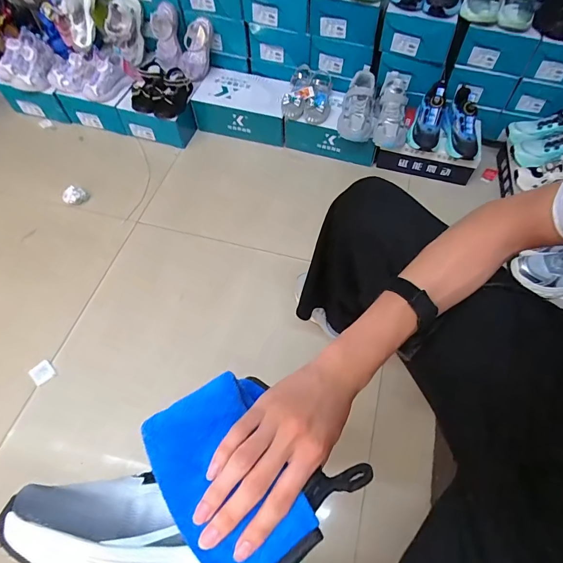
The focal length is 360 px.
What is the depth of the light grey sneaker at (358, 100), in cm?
115.8
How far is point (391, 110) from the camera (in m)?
1.104
